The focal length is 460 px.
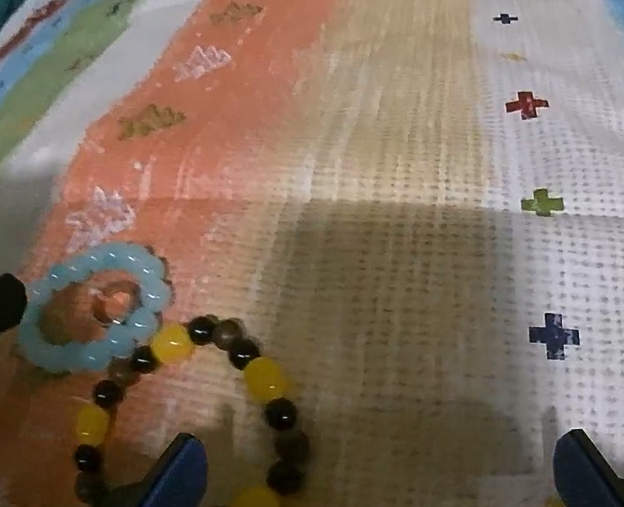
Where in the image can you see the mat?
[615,202]

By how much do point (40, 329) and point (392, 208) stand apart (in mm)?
154

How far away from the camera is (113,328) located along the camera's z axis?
0.162 meters

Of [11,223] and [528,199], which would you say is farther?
[11,223]

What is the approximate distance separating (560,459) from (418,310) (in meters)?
0.065

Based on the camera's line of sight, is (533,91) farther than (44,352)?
Yes

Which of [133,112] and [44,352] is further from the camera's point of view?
[133,112]

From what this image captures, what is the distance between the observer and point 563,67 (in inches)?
8.34

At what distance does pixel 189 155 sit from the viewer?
214 millimetres

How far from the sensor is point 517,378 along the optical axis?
0.403ft

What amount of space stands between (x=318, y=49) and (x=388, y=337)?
19.0 cm

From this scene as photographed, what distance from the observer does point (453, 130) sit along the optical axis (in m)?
0.191

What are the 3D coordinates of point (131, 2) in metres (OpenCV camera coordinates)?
(-0.191, -0.258, 0.395)

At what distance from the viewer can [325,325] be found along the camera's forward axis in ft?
0.484

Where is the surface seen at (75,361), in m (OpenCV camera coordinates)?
(-0.092, 0.037, 0.157)

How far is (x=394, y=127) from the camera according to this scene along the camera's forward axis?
0.651ft

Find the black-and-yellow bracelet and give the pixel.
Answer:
(195,420)

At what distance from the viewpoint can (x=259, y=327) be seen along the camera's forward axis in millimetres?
152
